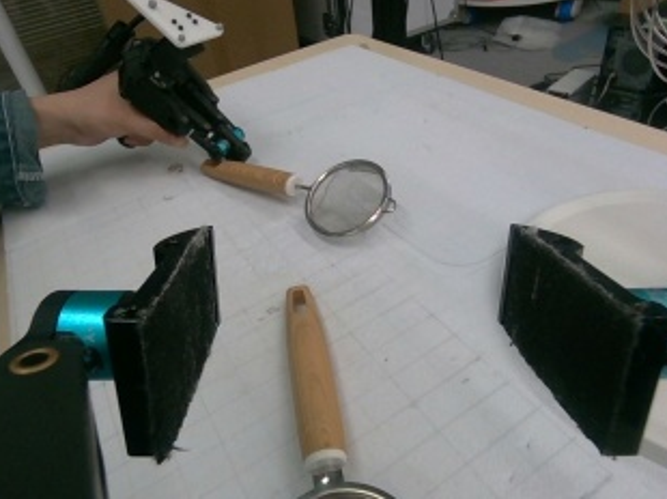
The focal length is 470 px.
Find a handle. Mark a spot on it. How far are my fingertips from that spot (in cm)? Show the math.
Where the fingertips would meet: at (349, 275), depth ≈ 11.2 cm
Handle: at (317, 403), depth ≈ 23.1 cm
Forward = object depth − fingertip depth = 23.1 − 11.2 = 11.9 cm
Right of the fingertips ≈ -0.6 cm
Down from the fingertips ≈ 7.2 cm
Total distance = √(forward² + right² + down²) = √(11.9² + (-0.6)² + 7.2²) = 13.9 cm
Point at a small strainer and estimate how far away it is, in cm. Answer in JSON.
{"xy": [347, 198], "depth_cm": 38.4}
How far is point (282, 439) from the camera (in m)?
0.24
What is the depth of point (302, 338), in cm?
26.6
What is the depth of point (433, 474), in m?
0.21
